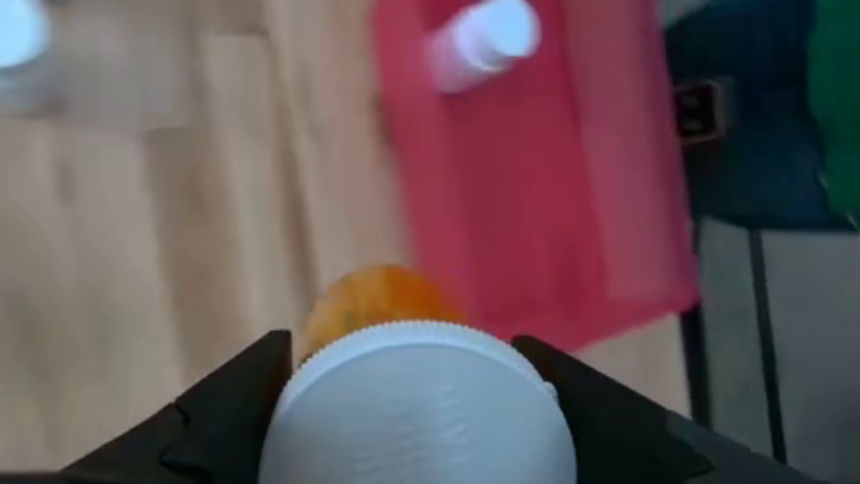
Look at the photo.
How far is it from the fingertips to the round cap @ (419, 453)?
approx. 3.3 centimetres
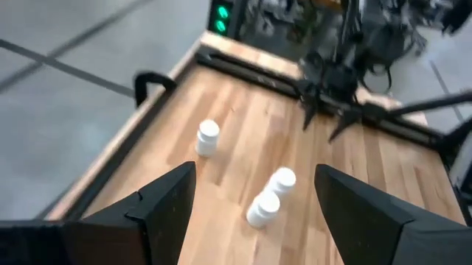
How far is it from the fingertips to the white bottle @ (209, 129)?
approx. 34.6 centimetres
